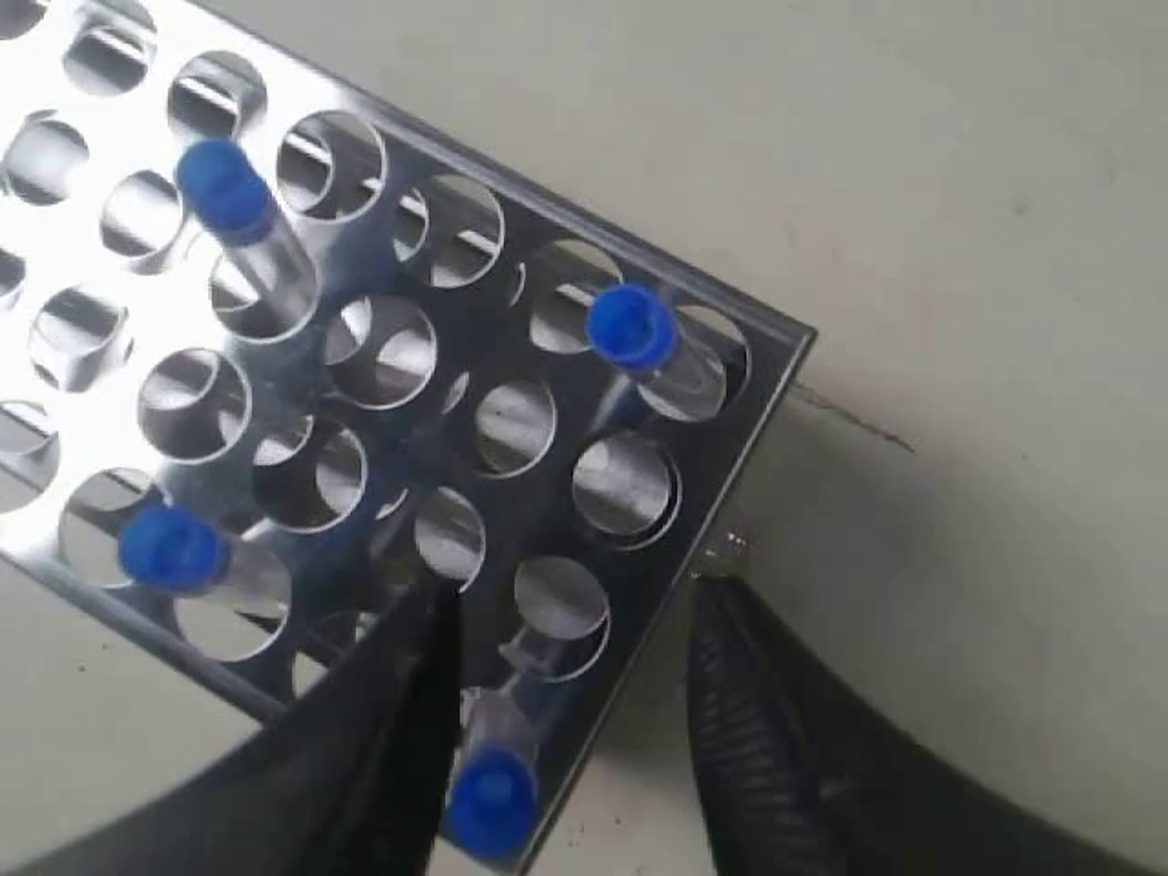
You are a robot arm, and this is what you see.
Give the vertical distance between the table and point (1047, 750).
Approximately 0 millimeters.
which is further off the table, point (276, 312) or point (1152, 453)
Point (276, 312).
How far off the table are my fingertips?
Approximately 124 millimeters.
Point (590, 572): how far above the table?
Approximately 87 millimeters.
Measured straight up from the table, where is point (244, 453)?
Approximately 85 millimeters.
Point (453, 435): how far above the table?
Approximately 85 millimeters.
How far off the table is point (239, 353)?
Approximately 85 millimeters.
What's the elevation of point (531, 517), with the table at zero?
Approximately 86 millimeters.
